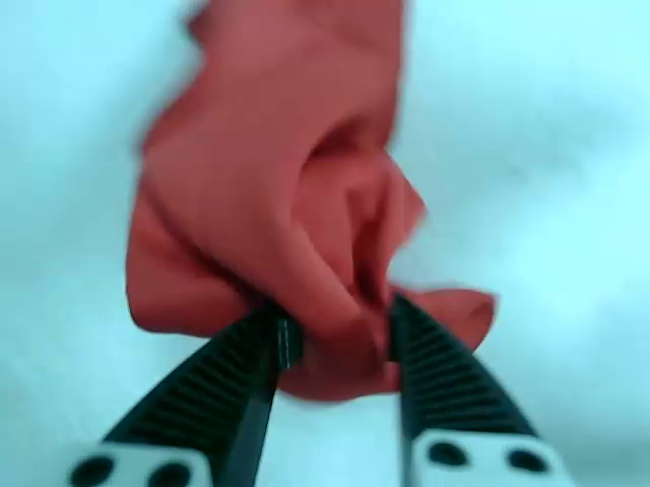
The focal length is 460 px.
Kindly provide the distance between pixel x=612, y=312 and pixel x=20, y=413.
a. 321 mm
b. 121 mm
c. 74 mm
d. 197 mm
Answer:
a
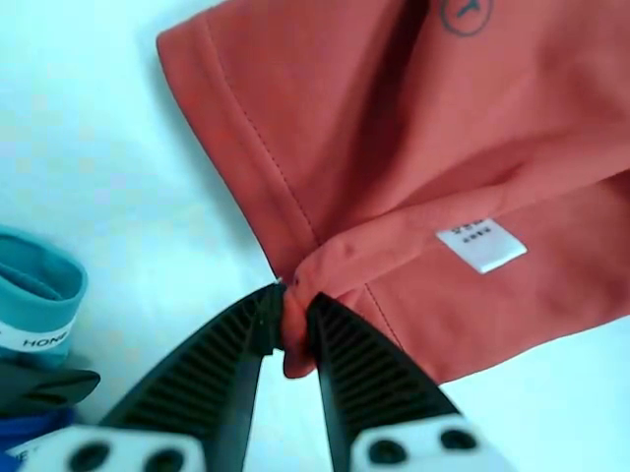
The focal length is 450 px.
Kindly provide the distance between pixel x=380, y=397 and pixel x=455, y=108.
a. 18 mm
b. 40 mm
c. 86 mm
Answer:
c
